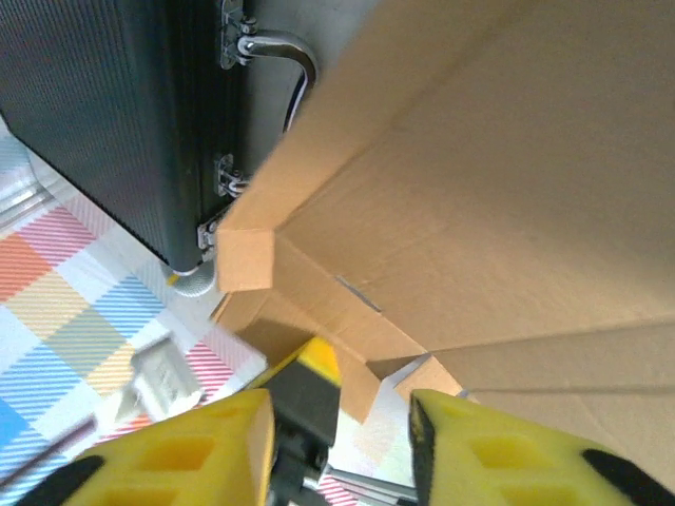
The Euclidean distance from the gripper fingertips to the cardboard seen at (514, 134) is 13 centimetres.
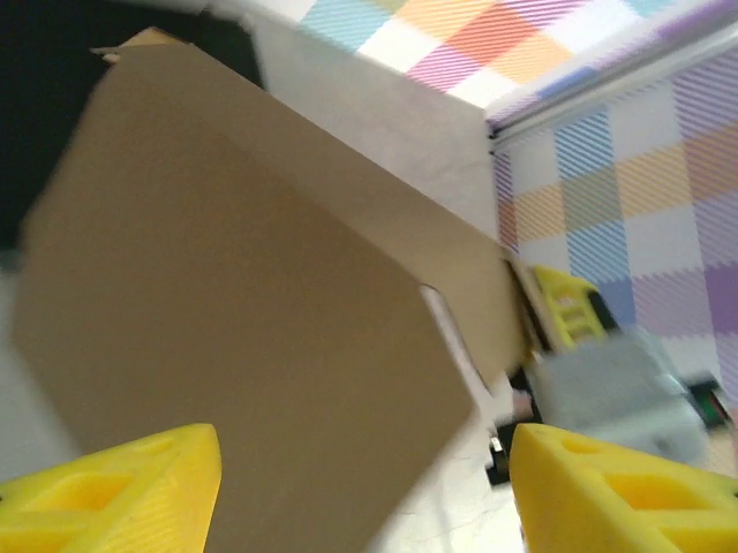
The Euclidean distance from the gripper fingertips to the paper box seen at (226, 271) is 10 centimetres.
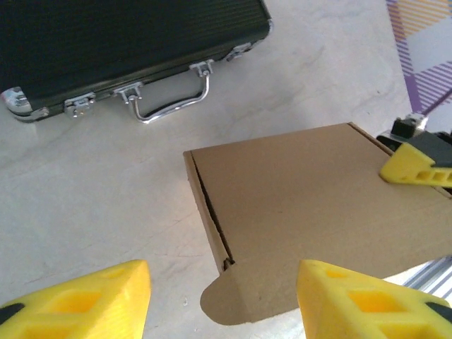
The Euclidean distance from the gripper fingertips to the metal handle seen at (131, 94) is 24 centimetres.
